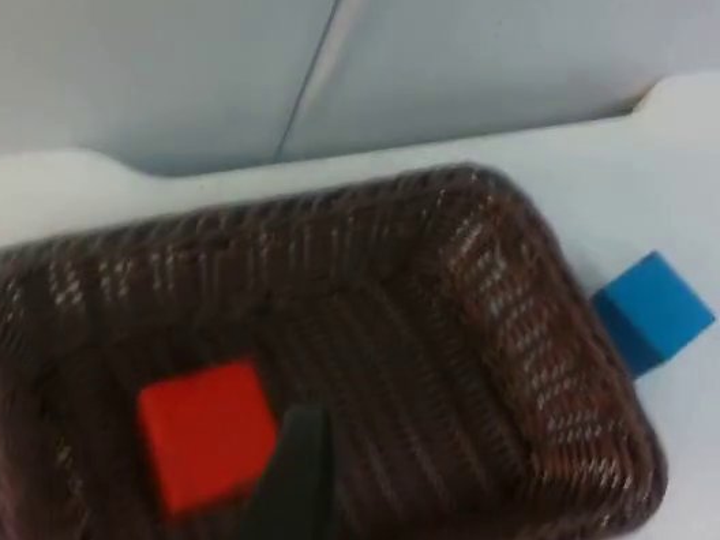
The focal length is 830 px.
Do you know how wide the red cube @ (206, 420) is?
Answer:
about 52 millimeters
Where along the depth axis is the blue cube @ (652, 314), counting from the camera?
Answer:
about 444 millimeters
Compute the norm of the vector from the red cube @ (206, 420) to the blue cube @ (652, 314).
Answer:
about 249 millimeters
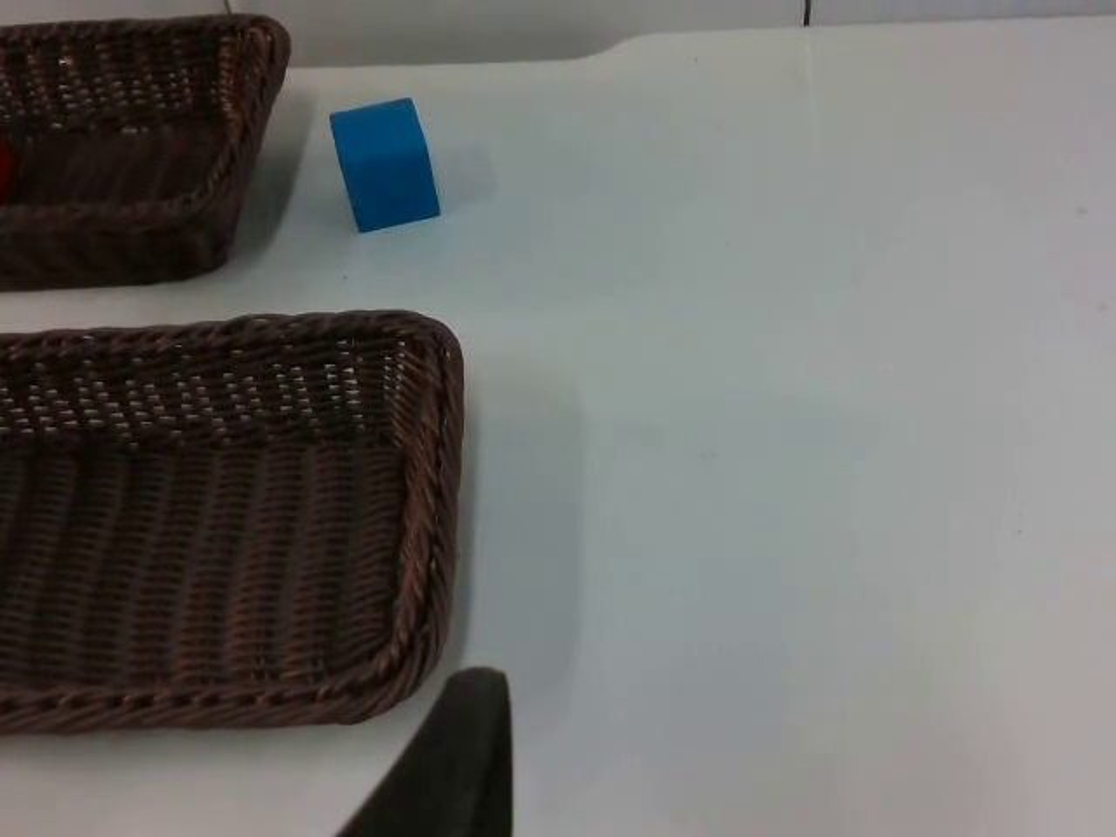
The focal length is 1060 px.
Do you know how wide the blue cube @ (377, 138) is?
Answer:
about 49 millimeters
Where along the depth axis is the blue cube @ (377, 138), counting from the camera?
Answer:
about 590 millimeters
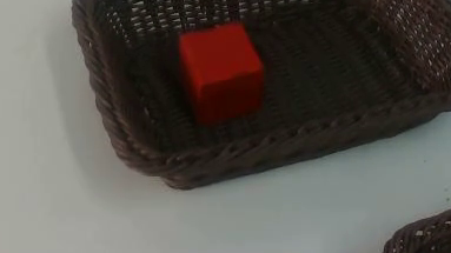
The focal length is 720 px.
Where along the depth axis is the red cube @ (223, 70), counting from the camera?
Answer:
about 512 millimeters
